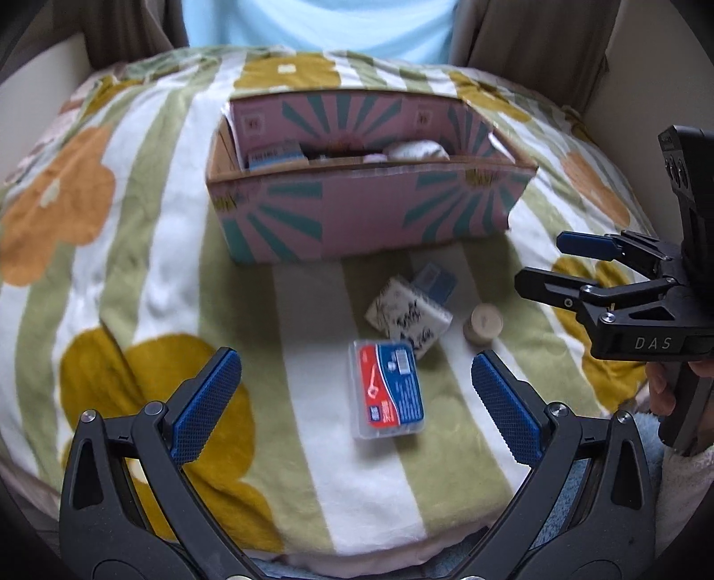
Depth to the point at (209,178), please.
16.6 cm
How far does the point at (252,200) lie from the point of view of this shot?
18.9 cm
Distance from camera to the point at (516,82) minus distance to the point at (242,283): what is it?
55.2 cm
